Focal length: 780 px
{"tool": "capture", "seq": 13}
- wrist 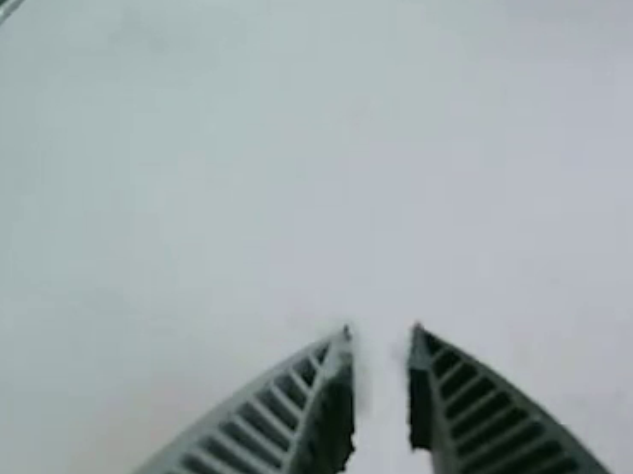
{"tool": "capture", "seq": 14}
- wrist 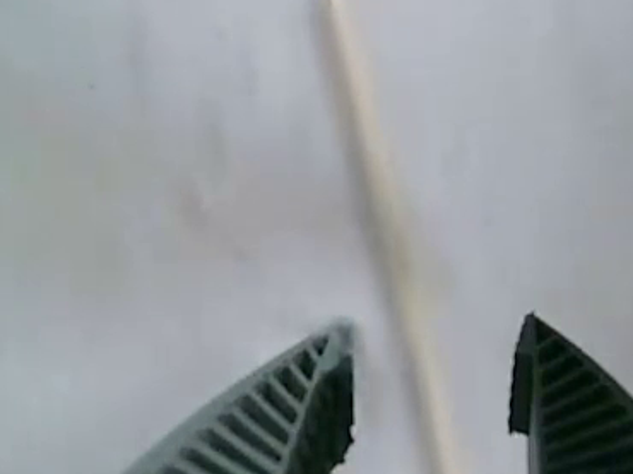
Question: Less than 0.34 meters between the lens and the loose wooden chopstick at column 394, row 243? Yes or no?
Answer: yes

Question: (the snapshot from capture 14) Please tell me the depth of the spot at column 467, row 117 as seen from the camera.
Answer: Close to 0.141 meters.

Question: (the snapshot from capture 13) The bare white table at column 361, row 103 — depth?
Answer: It's about 0.370 meters away.

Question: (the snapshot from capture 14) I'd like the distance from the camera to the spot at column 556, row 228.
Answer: The depth is 0.145 meters.

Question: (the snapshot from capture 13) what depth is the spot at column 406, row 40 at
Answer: The spot at column 406, row 40 sits about 0.391 meters away.

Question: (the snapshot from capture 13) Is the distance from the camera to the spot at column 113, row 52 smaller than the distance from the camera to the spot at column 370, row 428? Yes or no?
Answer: no

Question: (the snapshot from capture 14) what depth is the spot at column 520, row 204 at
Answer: Looks like 0.145 meters.

